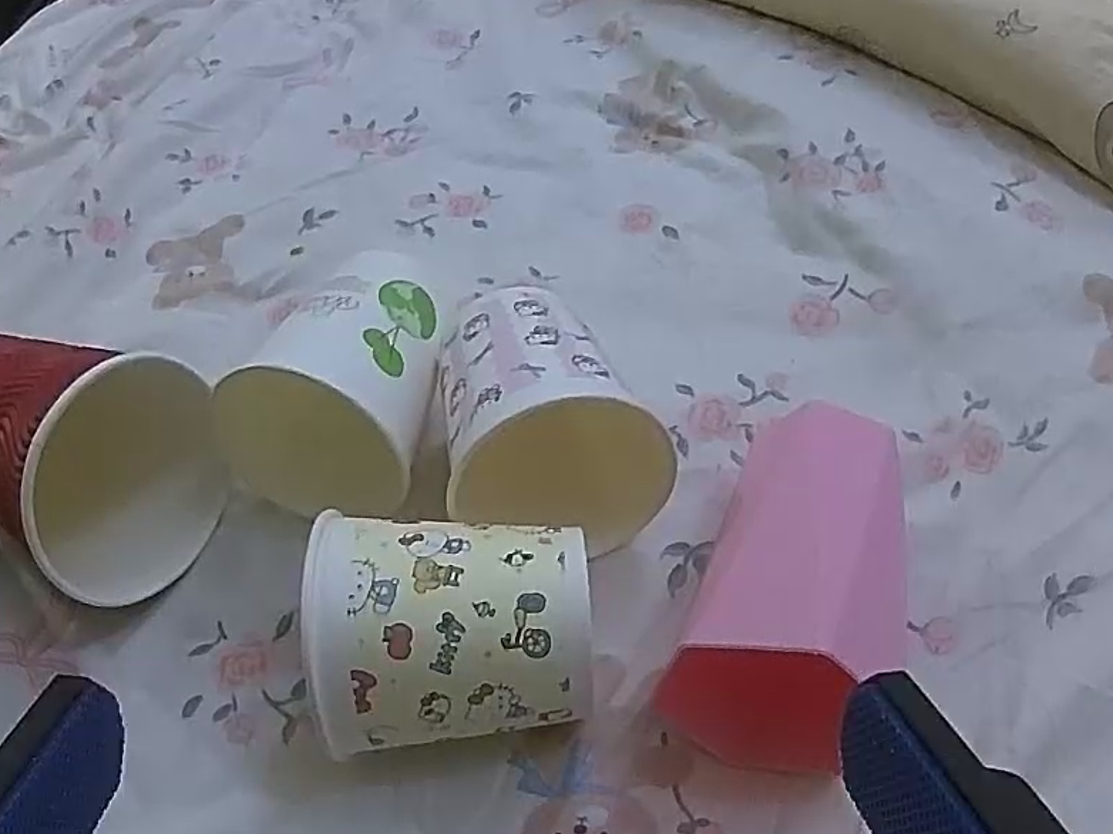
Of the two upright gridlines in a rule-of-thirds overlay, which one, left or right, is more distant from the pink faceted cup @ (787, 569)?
left

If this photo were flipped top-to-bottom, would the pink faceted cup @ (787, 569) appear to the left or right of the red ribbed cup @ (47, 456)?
right

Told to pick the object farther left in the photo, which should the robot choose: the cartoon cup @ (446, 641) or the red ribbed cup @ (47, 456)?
the red ribbed cup

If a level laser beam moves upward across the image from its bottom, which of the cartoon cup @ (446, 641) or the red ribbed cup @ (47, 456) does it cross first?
the cartoon cup

